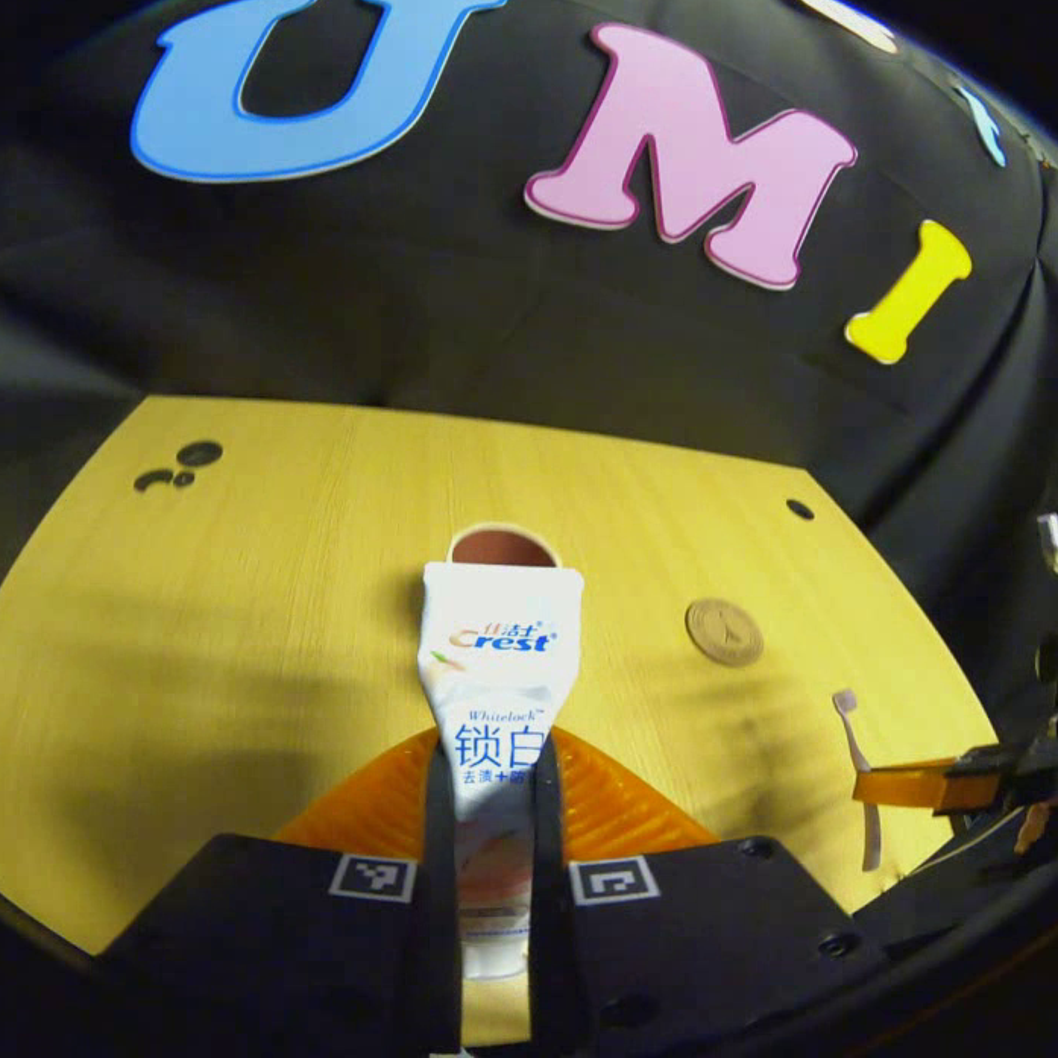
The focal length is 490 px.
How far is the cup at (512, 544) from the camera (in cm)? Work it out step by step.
Physical size ~ 6.7 cm
Edge pixels: (451, 541), (551, 546)
Apparent size = sqrt((551 - 451)**2 + (546 - 541)**2) = 100 px
Depth = focal length * physical size / apparent size = 490 * 6.7 / 100 = 32.8 cm
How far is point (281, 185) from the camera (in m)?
0.30
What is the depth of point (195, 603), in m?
0.32
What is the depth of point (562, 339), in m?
0.50
